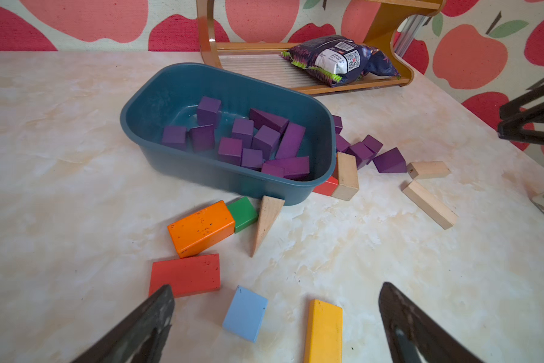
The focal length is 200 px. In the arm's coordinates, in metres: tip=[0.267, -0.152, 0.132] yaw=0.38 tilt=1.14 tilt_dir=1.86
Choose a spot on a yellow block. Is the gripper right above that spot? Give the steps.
Yellow block: at (322, 329)
Going straight down, the gripper lands at: (252, 316)
Error right in the picture ~ 0.066 m
Error up in the picture ~ -0.008 m
Picture right, in the arm's axes = (cos(yaw), sin(yaw)) = (cos(0.38), sin(0.38)) = (0.929, 0.371)
Picture up, in the arm's axes = (-sin(yaw), cos(yaw)) = (-0.371, 0.929)
Move = error right * picture right + error up * picture up = 0.066 * (0.929, 0.371) + (-0.008) * (-0.371, 0.929) = (0.064, 0.017) m
Target = tip + move = (0.267, -0.152) + (0.064, 0.017) = (0.331, -0.135) m
Distance to move = sqrt(0.064**2 + 0.017**2) = 0.066 m
Lined up (within 0.02 m)? 0.066 >= 0.02, so no
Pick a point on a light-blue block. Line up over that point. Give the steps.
Light-blue block: at (245, 313)
Going straight down, the gripper lands at: (252, 316)
Error right in the picture ~ -0.006 m
Error up in the picture ~ 0.001 m
Picture right, in the arm's axes = (cos(yaw), sin(yaw)) = (cos(0.38), sin(0.38)) = (0.929, 0.371)
Picture up, in the arm's axes = (-sin(yaw), cos(yaw)) = (-0.371, 0.929)
Move = error right * picture right + error up * picture up = -0.006 * (0.929, 0.371) + 0.001 * (-0.371, 0.929) = (-0.006, -0.001) m
Target = tip + move = (0.267, -0.152) + (-0.006, -0.001) = (0.261, -0.153) m
Distance to move = sqrt((-0.006)**2 + (-0.001)**2) = 0.006 m
Lined up already (within 0.02 m)? 0.006 < 0.02, so yes
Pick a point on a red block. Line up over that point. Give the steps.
Red block: at (184, 273)
Going straight down, the gripper lands at: (252, 316)
Error right in the picture ~ -0.063 m
Error up in the picture ~ 0.032 m
Picture right, in the arm's axes = (cos(yaw), sin(yaw)) = (cos(0.38), sin(0.38)) = (0.929, 0.371)
Picture up, in the arm's axes = (-sin(yaw), cos(yaw)) = (-0.371, 0.929)
Move = error right * picture right + error up * picture up = -0.063 * (0.929, 0.371) + 0.032 * (-0.371, 0.929) = (-0.070, 0.006) m
Target = tip + move = (0.267, -0.152) + (-0.070, 0.006) = (0.197, -0.146) m
Distance to move = sqrt((-0.070)**2 + 0.006**2) = 0.070 m
Lined up already (within 0.02 m)? 0.070 >= 0.02, so no
